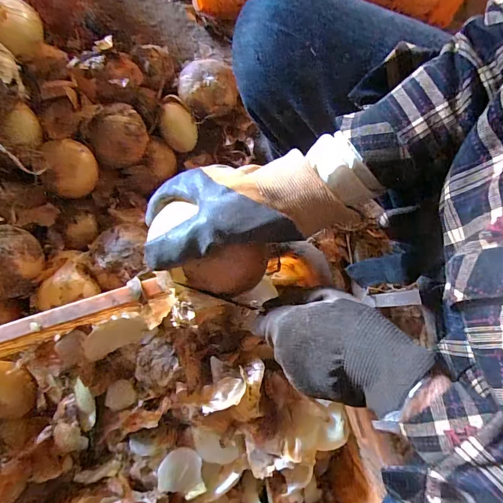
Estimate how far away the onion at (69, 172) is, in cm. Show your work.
Endpoints: (69, 138), (69, 199)
True span: about 8.8 cm
Apparent span = 199 - 138 = 61 px
Focal length: about 380 px
Depth = focal length * true span / apparent span = 380 * 8.8 / 61 = 54.8 cm
